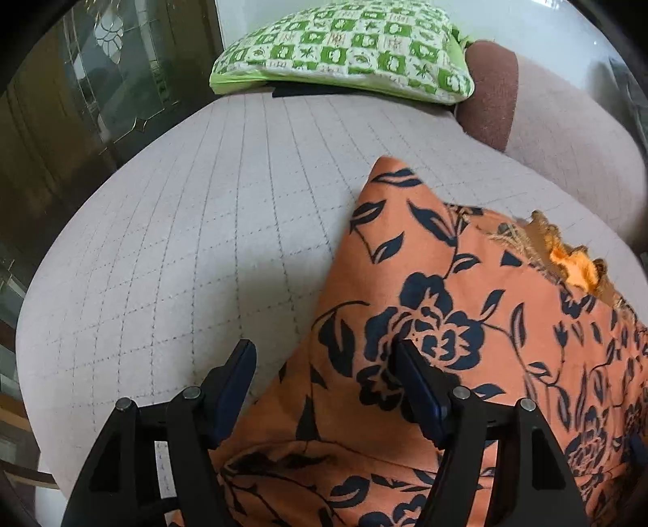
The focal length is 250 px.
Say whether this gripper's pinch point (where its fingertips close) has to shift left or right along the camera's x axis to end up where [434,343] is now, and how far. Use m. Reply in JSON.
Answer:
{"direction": "right", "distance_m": 0.053}

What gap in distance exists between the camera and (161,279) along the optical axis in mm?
156

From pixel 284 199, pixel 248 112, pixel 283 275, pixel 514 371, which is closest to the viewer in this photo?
pixel 514 371

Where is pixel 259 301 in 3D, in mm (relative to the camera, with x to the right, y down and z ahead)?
(-38, 15, 145)

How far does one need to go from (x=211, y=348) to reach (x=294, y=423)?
0.064 metres

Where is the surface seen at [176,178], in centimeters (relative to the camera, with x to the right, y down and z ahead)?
(-17.1, -11.4, 23.6)

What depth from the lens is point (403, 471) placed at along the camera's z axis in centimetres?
8.4

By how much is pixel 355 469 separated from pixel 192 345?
112mm

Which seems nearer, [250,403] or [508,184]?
[250,403]

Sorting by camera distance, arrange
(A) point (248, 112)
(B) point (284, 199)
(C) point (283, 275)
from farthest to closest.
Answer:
1. (A) point (248, 112)
2. (B) point (284, 199)
3. (C) point (283, 275)

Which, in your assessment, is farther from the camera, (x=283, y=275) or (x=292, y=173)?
(x=292, y=173)

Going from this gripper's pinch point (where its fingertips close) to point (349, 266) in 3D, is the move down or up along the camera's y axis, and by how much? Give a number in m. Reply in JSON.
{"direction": "up", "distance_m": 0.040}

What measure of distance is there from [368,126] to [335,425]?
32.4 cm

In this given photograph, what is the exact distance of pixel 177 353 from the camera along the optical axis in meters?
0.125

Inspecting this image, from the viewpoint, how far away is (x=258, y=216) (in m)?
0.187

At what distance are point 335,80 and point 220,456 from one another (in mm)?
453

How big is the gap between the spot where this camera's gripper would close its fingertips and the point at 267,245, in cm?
7.8

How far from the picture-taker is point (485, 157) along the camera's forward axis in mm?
255

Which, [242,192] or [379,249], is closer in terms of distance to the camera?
[379,249]

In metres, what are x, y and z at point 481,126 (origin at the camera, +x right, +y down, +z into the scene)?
(0.269, -0.254, 0.299)

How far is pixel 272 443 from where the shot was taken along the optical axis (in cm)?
9.3

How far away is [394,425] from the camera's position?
9.7cm

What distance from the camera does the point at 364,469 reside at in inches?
3.46

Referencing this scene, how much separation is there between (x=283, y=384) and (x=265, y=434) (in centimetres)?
2.7

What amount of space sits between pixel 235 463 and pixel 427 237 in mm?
151

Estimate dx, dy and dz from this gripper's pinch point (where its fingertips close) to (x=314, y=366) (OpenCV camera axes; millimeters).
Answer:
(-4, 8, -19)

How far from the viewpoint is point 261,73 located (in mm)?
321
